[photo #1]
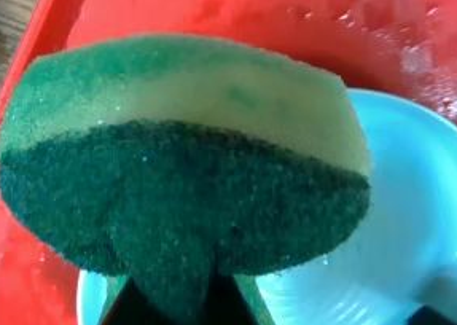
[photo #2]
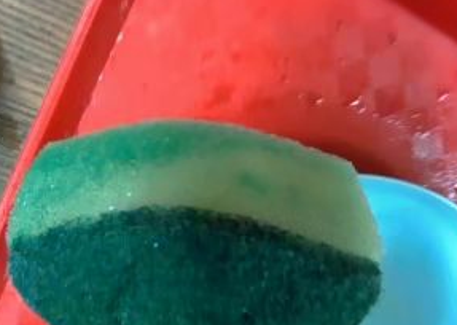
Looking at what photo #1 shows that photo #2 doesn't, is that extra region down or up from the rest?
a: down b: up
a
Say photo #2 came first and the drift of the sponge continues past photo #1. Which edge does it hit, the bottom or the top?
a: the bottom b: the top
b
